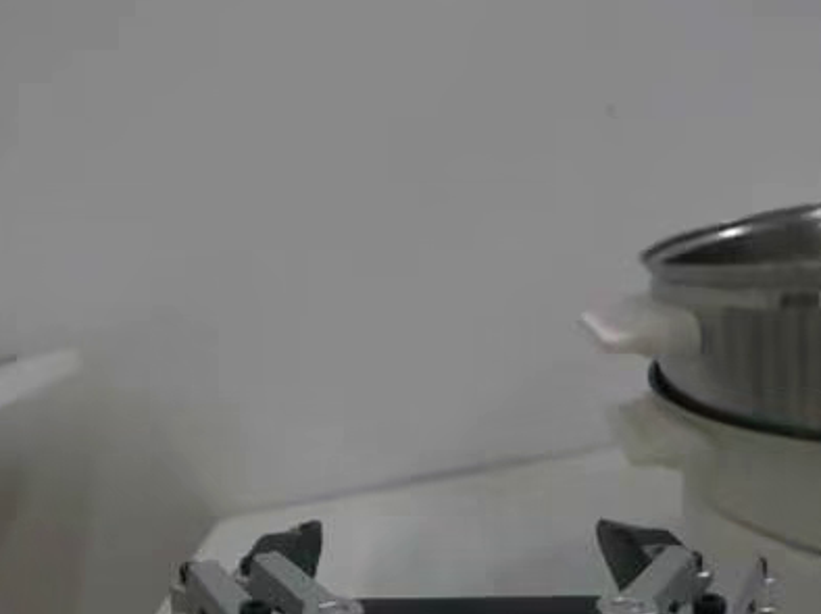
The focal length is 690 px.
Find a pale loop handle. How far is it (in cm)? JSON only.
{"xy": [642, 327], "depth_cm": 33.8}
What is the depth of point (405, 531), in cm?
60.4
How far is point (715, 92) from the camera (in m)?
0.619
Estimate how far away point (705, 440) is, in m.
0.336
